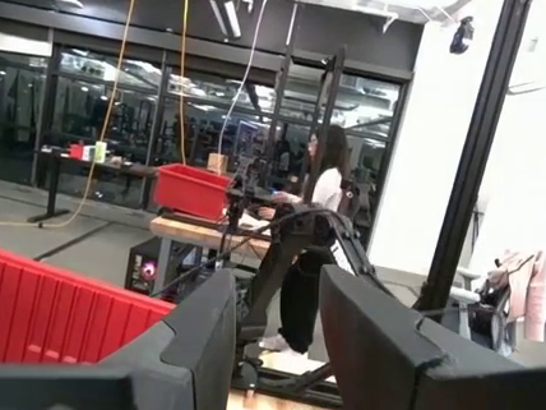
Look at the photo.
(1) depth from camera for the point at [521, 97]
In m, please. Reply in plain English.
Solution: The distance between the camera and the point at [521, 97] comes out to 4.42 m.
(2) What's the range from the camera to the point at [63, 41], in m? Reply in plain English.
Solution: The distance between the lens and the point at [63, 41] is 4.65 m.
(3) The point at [481, 298] closer than the point at [387, 213]?
Solution: yes
(4) Report the depth value at the point at [31, 105]. In m, please. Reply in plain English.
Solution: Judging by eye, the point at [31, 105] is 4.71 m from the camera.
(5) The point at [420, 130] is how far from the camera, in m? Reply in plain English.
Solution: The distance between the lens and the point at [420, 130] is 4.94 m.
(6) Roughly how far is the point at [481, 298] from the point at [126, 33] in the actual scene, in m? Reply in plain English.
Solution: The point at [126, 33] lies at a distance from the point at [481, 298] of about 4.42 m.
(7) How far into the scene is the point at [126, 33], counting from the camera, in m? Reply in plain English.
Solution: The depth of the point at [126, 33] is 4.68 m.
